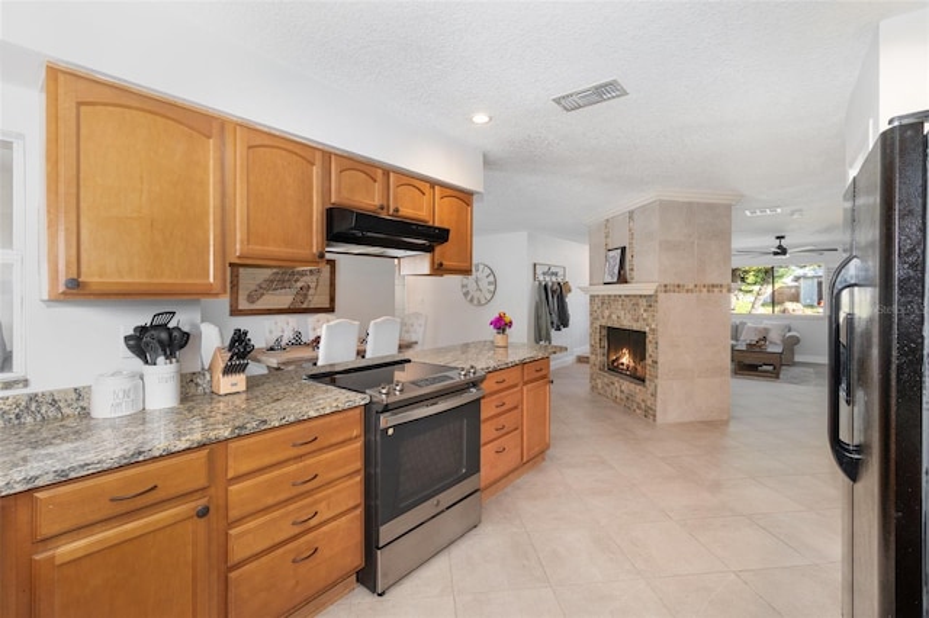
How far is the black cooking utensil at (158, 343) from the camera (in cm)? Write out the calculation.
Endpoints: (157, 327), (157, 363)
Actual size ≈ 14.0 cm
Apparent size = 363 - 327 = 36 px
Focal length ≈ 430 px
Distance = focal length × actual size / apparent size = 430 × 14.0 / 36 = 167.2 cm
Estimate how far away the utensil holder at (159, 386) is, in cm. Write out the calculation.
Endpoints: (160, 364), (160, 409)
Actual size ≈ 17.4 cm
Apparent size = 409 - 364 = 45 px
Distance = focal length × actual size / apparent size = 430 × 17.4 / 45 = 166.3 cm
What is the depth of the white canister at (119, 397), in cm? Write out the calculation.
Endpoints: (89, 396), (143, 396)
Actual size ≈ 19.4 cm
Apparent size = 143 - 89 = 54 px
Distance = focal length × actual size / apparent size = 430 × 19.4 / 54 = 154.5 cm
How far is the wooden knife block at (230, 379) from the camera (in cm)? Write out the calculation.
Endpoints: (224, 348), (224, 395)
Actual size ≈ 20.8 cm
Apparent size = 395 - 348 = 47 px
Distance = focal length × actual size / apparent size = 430 × 20.8 / 47 = 190.3 cm
